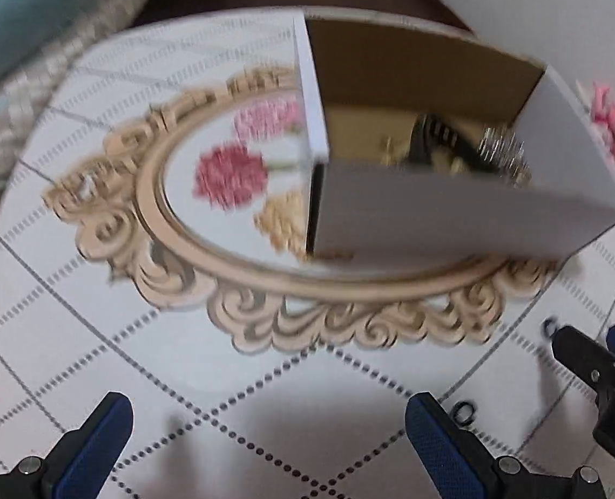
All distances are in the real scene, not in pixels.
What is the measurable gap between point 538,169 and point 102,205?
0.971 ft

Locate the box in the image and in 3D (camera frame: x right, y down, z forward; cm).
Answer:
(454, 223), at (6.5, -1.3, 13.7)

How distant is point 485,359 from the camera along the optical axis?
0.147 metres

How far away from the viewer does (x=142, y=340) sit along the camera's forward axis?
0.142 meters

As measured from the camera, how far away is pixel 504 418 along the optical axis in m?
0.134

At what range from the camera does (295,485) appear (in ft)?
0.387

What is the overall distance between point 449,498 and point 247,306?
4.65 inches

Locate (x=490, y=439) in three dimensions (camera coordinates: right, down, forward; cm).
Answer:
(9.7, 9.1, 12.9)

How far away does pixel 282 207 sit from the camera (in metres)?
0.177

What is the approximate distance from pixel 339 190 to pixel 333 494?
0.421 feet

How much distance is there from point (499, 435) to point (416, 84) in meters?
0.214

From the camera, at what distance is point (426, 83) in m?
0.194

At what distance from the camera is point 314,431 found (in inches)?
5.10

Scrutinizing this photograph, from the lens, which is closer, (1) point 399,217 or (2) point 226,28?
(1) point 399,217

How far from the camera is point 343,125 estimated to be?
0.669 ft

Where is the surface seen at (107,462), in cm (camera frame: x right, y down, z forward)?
(-5.9, 6.2, 7.0)

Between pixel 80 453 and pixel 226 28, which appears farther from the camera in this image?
pixel 226 28

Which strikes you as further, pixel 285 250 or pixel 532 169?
pixel 532 169
